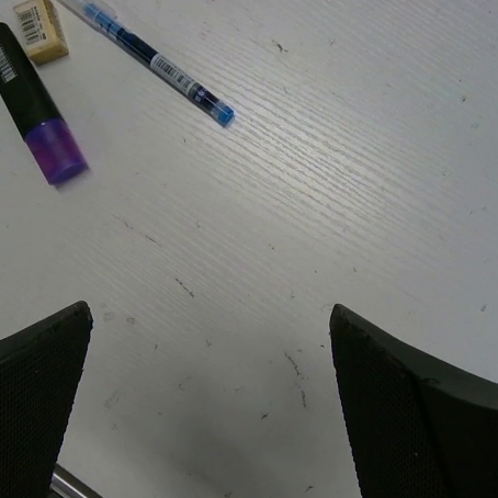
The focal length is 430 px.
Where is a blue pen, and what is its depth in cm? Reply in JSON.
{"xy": [172, 72], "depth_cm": 25.3}
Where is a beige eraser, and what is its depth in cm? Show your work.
Position in the image: (37, 18)
Opposite edges: (22, 36), (60, 23)
Apparent span = sqrt((60 - 22)^2 + (36 - 23)^2) = 40 px
True span ≈ 2.4 cm
Depth = focal length * true span / apparent span = 430 * 2.4 / 40 = 25.8 cm
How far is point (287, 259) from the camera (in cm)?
25.5
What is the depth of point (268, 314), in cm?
25.7
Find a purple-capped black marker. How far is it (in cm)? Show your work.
Position in the image: (43, 127)
Opposite edges: (10, 113), (47, 92)
Apparent span = sqrt((47 - 10)^2 + (113 - 92)^2) = 43 px
True span ≈ 2.6 cm
Depth = focal length * true span / apparent span = 430 * 2.6 / 43 = 26.0 cm
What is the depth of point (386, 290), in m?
0.25
